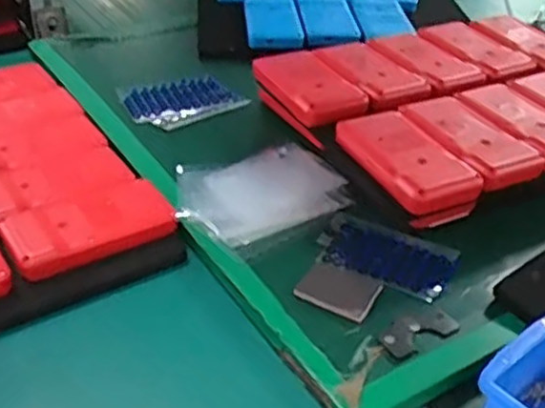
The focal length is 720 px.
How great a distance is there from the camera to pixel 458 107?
0.618 m

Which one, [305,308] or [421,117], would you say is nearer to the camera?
[305,308]

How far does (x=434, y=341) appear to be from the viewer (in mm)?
464

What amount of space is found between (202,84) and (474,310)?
38.2 cm

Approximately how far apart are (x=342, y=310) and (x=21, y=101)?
37.5 centimetres

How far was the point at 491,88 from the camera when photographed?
65.5 centimetres

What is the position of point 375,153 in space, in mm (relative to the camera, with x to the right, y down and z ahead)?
(79, -39, 551)

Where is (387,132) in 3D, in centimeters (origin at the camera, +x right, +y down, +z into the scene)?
(9.3, -5.8, 58.0)

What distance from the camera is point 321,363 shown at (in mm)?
445

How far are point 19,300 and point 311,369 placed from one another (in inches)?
7.95

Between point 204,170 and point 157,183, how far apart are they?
0.197 feet

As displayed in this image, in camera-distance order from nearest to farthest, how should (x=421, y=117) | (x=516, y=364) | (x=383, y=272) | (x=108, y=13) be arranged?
1. (x=516, y=364)
2. (x=383, y=272)
3. (x=421, y=117)
4. (x=108, y=13)

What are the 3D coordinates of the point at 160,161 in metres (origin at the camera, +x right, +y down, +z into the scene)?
(-0.100, -0.038, 0.650)

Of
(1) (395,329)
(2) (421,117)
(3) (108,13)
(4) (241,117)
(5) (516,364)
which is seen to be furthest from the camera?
(3) (108,13)

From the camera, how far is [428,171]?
53.1cm

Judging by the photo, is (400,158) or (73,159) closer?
(400,158)

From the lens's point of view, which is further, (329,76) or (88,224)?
(329,76)

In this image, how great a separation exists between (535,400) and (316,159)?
276mm

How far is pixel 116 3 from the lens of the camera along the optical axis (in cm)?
103.7

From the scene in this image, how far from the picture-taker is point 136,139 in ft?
2.189

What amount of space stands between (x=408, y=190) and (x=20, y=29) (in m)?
0.562

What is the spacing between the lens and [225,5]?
0.922m

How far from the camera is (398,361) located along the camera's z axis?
450 mm
